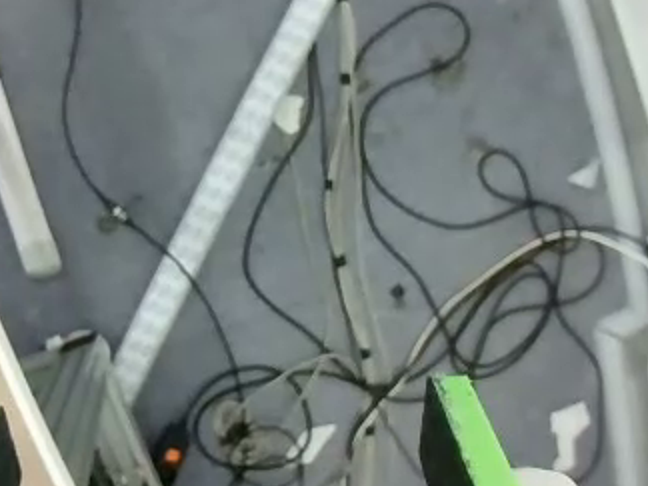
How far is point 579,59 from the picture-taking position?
4.278 ft

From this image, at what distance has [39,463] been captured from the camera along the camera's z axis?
12.86 inches

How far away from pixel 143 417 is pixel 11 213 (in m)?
0.42

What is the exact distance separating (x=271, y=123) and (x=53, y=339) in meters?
0.52

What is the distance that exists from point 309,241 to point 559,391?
59.8cm

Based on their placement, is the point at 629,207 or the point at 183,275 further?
the point at 629,207

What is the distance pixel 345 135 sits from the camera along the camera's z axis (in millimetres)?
1228

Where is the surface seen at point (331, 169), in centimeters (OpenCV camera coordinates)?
(1.3, -12.5, 123.0)

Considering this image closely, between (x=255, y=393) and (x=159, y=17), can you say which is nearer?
(x=159, y=17)

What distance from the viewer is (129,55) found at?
113.9 centimetres

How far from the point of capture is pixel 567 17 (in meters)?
1.29

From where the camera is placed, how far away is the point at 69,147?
3.728 feet

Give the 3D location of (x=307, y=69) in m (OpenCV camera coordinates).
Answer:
(-0.026, -0.290, 1.196)

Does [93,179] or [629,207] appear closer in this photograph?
[93,179]

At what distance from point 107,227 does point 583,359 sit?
942 millimetres

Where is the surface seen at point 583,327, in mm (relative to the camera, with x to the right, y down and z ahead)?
(515, 167, 1382)

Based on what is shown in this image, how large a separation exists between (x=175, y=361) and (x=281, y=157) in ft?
1.28

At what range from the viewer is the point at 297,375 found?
1.26 meters

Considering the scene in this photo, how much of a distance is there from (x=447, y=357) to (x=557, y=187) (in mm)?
378

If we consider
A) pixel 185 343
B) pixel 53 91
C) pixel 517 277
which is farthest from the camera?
pixel 517 277

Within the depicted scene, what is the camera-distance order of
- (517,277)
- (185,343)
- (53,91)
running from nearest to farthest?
(53,91) → (185,343) → (517,277)

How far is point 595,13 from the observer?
126.4 cm

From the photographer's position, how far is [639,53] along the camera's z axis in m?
1.23
